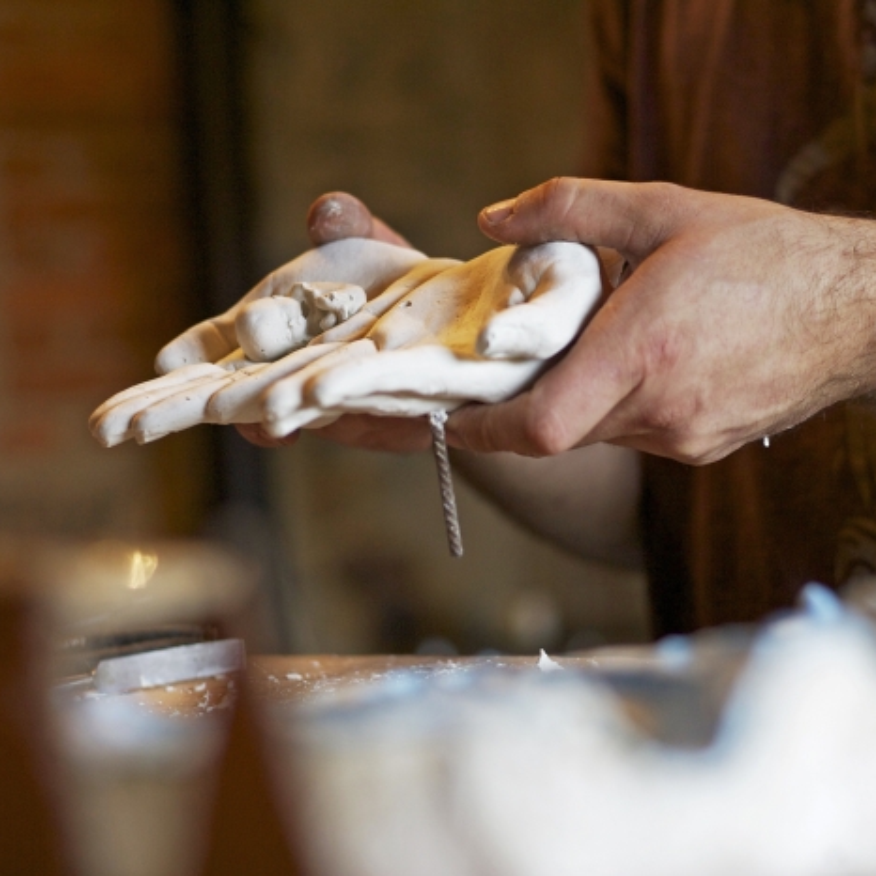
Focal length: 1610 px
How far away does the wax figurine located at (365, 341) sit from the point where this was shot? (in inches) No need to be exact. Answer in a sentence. The estimated depth of the wax figurine located at (365, 341) from the camera is 18 inches.
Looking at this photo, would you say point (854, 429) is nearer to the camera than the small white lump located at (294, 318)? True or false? False.
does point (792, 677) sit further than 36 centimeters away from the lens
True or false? False.
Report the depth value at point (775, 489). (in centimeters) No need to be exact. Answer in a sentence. The estimated depth of point (775, 489) from the camera is 68 centimeters.
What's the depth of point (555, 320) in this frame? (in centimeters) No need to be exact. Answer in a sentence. Looking through the camera, point (555, 320) is about 44 centimeters away.
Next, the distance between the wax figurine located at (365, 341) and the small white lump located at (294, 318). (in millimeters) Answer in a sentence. As the crow flies, the wax figurine located at (365, 341) to the small white lump located at (294, 318) is 58 millimeters.
